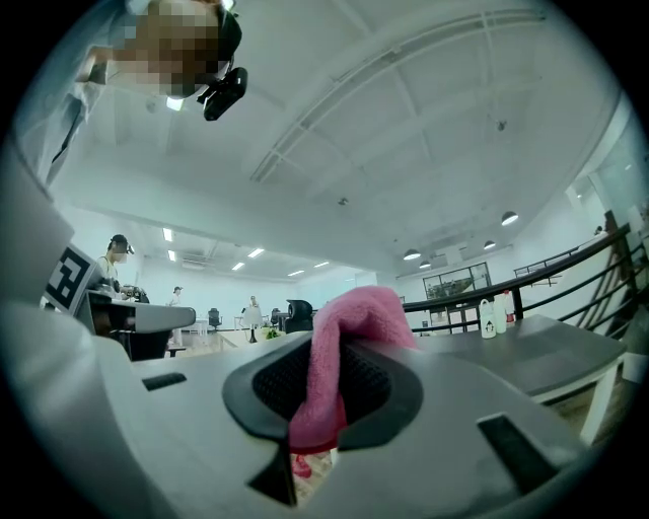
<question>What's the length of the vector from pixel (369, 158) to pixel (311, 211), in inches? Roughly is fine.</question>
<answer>68 inches</answer>
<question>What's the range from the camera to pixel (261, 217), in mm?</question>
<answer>2654 millimetres</answer>
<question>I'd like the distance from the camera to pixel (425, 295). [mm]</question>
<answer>6236 millimetres</answer>
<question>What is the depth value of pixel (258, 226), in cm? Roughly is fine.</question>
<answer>259 centimetres</answer>
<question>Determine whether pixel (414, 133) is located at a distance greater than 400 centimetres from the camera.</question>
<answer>no</answer>
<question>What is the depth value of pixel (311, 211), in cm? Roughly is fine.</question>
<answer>355 centimetres</answer>
